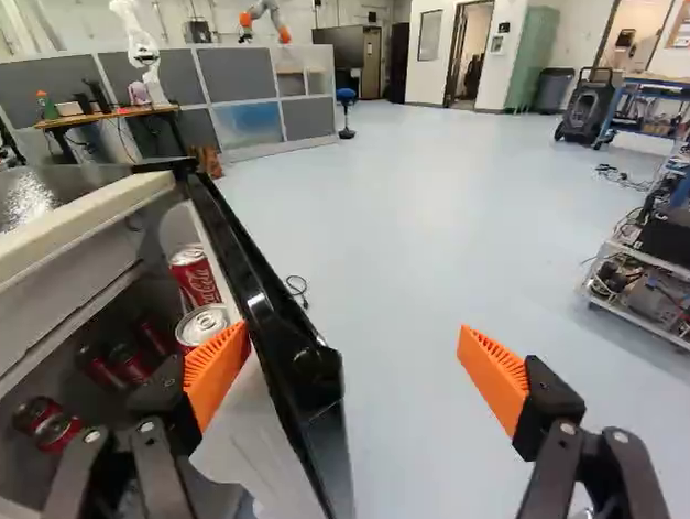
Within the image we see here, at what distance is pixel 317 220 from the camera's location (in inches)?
83.48

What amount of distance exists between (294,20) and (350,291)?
963.3cm

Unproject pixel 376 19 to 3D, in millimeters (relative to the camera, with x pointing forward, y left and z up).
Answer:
(8578, -1031, 7695)

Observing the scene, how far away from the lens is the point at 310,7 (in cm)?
789.2

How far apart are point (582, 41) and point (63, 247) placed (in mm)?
8771

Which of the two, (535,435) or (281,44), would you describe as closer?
(535,435)

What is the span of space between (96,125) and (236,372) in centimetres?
371.0

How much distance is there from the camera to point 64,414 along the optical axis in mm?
463

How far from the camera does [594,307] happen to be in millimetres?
1217

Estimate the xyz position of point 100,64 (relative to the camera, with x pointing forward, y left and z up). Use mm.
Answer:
(2437, 2200, 1754)

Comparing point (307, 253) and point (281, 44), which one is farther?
point (281, 44)

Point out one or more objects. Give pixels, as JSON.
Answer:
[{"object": "red can", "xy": [194, 274]}]

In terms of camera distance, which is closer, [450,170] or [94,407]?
[94,407]

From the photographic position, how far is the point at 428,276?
4.897 feet

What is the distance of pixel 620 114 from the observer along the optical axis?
3322mm

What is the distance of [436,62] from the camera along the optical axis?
7145mm

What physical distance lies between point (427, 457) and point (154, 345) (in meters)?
0.806

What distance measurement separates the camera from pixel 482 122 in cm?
545.4
